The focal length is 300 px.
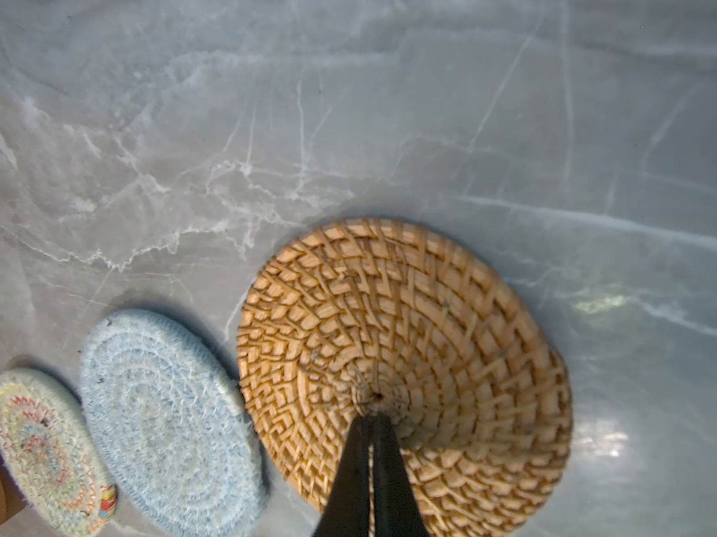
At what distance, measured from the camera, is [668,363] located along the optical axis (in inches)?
2.68

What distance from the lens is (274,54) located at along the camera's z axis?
89 mm

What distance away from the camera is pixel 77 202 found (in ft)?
0.455

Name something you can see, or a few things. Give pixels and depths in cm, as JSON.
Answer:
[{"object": "blue-grey round coaster", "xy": [165, 418], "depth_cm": 13.8}, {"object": "tan round rattan coaster", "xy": [421, 326], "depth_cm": 8.6}]

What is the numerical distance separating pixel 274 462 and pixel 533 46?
149 millimetres

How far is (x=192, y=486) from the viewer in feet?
0.467

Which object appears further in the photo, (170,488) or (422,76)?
(170,488)

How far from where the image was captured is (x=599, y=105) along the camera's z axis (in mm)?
62

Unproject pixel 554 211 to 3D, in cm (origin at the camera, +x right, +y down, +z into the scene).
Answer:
(4.8, -1.3, 7.0)

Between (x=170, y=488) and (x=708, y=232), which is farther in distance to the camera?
(x=170, y=488)

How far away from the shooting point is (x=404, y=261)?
83mm

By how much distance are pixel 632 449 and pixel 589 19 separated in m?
0.097

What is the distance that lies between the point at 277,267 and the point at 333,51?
0.062 m

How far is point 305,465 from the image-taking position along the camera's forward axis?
11.4 cm

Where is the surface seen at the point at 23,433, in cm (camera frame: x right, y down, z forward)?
(-20.0, 9.3, 19.5)

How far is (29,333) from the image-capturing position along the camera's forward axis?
18.0 cm

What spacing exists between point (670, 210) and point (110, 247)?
0.625 ft

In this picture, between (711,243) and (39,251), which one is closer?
(711,243)
